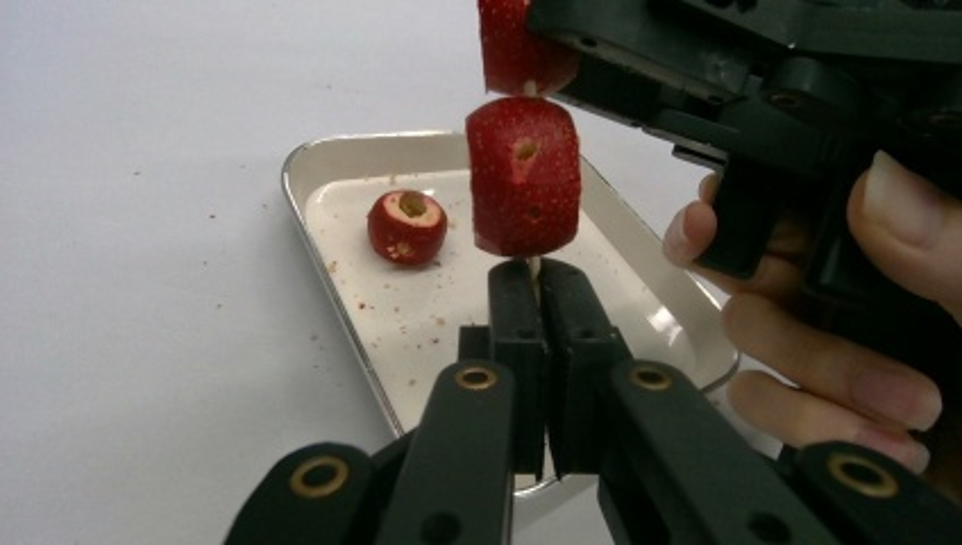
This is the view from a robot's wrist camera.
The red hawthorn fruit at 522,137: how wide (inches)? 0.7 inches
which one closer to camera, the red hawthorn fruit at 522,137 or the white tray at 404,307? The red hawthorn fruit
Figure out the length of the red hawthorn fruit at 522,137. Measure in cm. 2.8 centimeters
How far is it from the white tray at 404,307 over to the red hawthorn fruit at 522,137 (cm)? 10.2 centimeters
